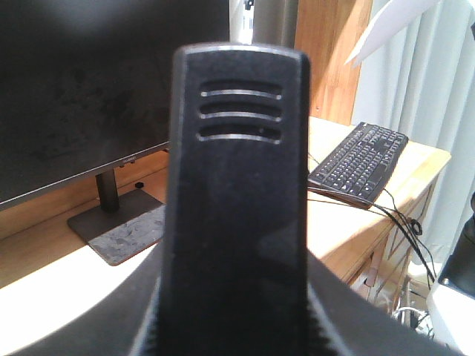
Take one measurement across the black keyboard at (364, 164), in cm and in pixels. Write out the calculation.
Actual size ~ 15.5 cm
Endpoints: (333, 150), (390, 177)
Apparent size = sqrt((390 - 333)**2 + (177 - 150)**2) = 63 px
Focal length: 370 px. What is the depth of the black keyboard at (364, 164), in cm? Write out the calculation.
Distance = focal length * actual size / apparent size = 370 * 15.5 / 63 = 91.0 cm
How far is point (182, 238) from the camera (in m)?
0.077
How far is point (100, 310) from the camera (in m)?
0.069
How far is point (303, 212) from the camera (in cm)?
8.0
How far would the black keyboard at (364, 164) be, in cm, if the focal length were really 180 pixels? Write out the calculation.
Distance = focal length * actual size / apparent size = 180 * 15.5 / 63 = 44.3 cm
